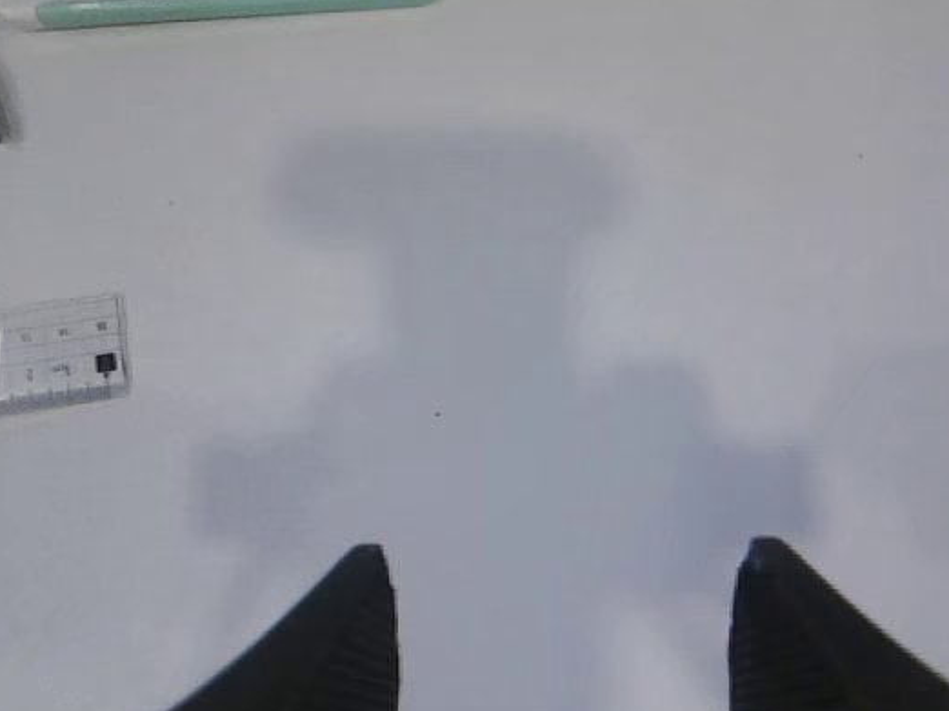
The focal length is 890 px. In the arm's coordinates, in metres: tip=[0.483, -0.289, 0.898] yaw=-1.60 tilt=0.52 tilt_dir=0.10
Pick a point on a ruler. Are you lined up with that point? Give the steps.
Ruler: at (49, 355)
Where the gripper would land: (581, 515)
Error right in the image ≈ -0.147 m
Error up in the image ≈ 0.044 m
Image right, in the arm's axes = (cos(yaw), sin(yaw)) = (cos(-1.60), sin(-1.60)) = (-0.029, -1.000)
Image up, in the arm's axes = (-sin(yaw), cos(yaw)) = (1.000, -0.029)
Move = error right × image right + error up × image up = -0.147 × (-0.029, -1.000) + 0.044 × (1.000, -0.029) = (0.048, 0.146) m
Goal = tip + move = (0.483, -0.289) + (0.048, 0.146) = (0.531, -0.143) m
Distance to move = √(0.048² + 0.146²) = 0.154 m
Lined up (within 0.02 m)? 0.154 ≥ 0.02, so no
